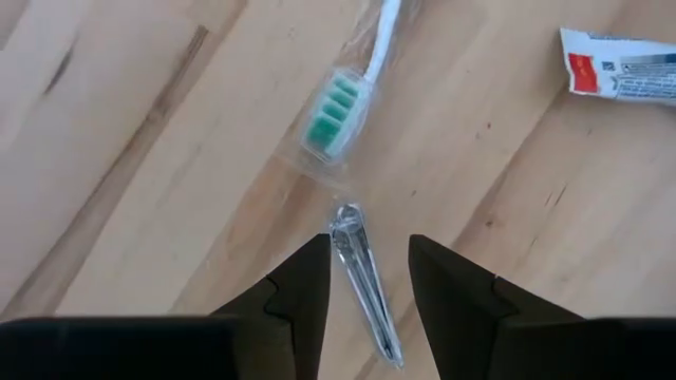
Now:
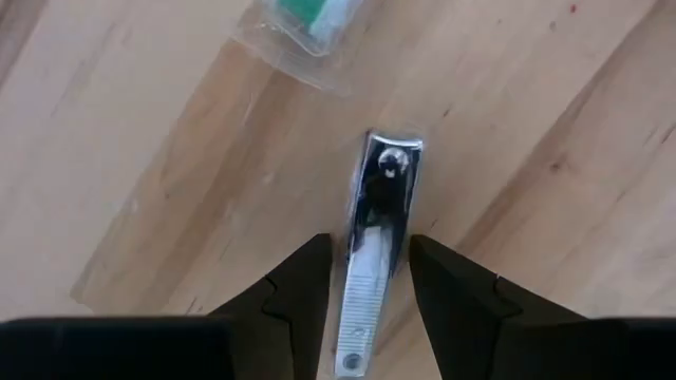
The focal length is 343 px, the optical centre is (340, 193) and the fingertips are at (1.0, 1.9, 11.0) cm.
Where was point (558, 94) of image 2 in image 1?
[485, 177]
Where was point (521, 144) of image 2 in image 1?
[465, 209]
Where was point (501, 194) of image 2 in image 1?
[455, 242]
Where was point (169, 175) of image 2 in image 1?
[231, 243]
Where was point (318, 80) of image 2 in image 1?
[329, 179]
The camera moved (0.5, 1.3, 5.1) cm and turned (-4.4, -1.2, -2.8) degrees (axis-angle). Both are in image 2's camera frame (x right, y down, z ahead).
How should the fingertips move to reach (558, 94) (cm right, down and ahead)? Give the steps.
Same point in image 1: (485, 177)
Lens distortion: small
With the camera's turn undone = (485, 177) rotated by (4.4, 1.2, 2.8) degrees = (496, 158)
Shift in y = 158 − 94 = 64 px
Pixels from centre = 158 − 193 = -35 px
Depth = (focal length × move down − pixels from centre × move ahead) / shift = (343 × 1.3 − (-35) × 5.1) / 64 = (445.9 − (-178.5)) / 64 = 624.4 / 64 = 9.8 cm
Right of the camera = (x − centre x) × depth / focal length = (558 − 340) × 9.8 / 343 = 6.2 cm
Down from the camera = (y − centre y) × depth / focal length = (94 − 193) × 9.8 / 343 = -2.8 cm
Offset = (right, down, depth) − fingertips = (6.2, -2.8, 9.8) − (1.0, 1.9, 11.0) = (5.2, -4.7, -1.2) cm
Between the fingers? no
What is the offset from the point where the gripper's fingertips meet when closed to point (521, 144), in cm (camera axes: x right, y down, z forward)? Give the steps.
Same point in image 1: (465, 209)
Lens distortion: small
With the camera's turn undone = (465, 209) rotated by (4.4, 1.2, 2.8) degrees = (473, 189)
Shift in x = 473 − 521 = -48 px
Pixels from centre = 473 − 340 = 133 px
Depth = (focal length × move right − pixels from centre × move ahead) / shift = (343 × 0.5 − 133 × 5.1) / (-48) = (171.5 − 678.3) / (-48) = -506.8 / (-48) = 10.6 cm
Right of the camera = (x − centre x) × depth / focal length = (521 − 340) × 10.6 / 343 = 5.6 cm
Down from the camera = (y − centre y) × depth / focal length = (144 − 193) × 10.6 / 343 = -1.5 cm
Offset = (right, down, depth) − fingertips = (5.6, -1.5, 10.6) − (1.0, 1.9, 11.0) = (4.6, -3.4, -0.4) cm
Between the fingers? no
